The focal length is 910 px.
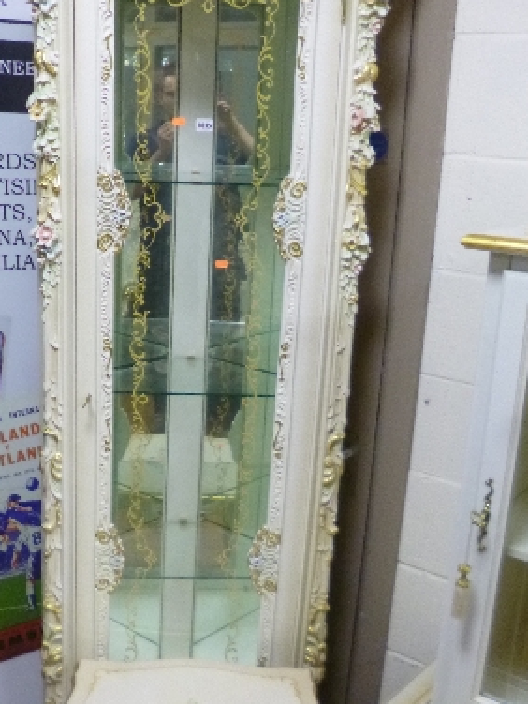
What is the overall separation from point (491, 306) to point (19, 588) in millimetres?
1402

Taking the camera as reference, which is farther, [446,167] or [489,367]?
[446,167]

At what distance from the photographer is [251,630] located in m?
1.79

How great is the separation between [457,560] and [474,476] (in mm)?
137

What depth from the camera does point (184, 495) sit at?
5.89 ft

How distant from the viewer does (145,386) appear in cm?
171

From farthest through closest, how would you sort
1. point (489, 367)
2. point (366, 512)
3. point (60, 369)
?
point (366, 512) > point (60, 369) > point (489, 367)

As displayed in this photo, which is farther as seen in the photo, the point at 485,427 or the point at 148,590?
the point at 148,590

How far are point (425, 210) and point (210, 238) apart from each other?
395mm

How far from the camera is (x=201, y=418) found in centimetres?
176

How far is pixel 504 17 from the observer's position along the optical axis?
1.59 metres

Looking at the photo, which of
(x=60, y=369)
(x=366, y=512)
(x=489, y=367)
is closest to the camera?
(x=489, y=367)

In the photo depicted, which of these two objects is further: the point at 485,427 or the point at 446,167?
the point at 446,167

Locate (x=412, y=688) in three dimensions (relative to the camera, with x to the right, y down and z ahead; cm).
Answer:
(28, 62, 169)

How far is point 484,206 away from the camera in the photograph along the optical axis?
165 cm

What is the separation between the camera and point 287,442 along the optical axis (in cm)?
165

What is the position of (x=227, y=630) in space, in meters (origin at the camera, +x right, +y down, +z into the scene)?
(-0.07, 0.56, 1.82)

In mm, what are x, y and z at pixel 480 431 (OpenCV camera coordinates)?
(305, 114, 1316)

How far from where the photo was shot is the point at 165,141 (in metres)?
1.64

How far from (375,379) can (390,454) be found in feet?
0.50

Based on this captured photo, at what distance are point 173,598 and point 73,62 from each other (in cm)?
103

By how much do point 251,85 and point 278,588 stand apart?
3.02ft

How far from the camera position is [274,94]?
62.9 inches
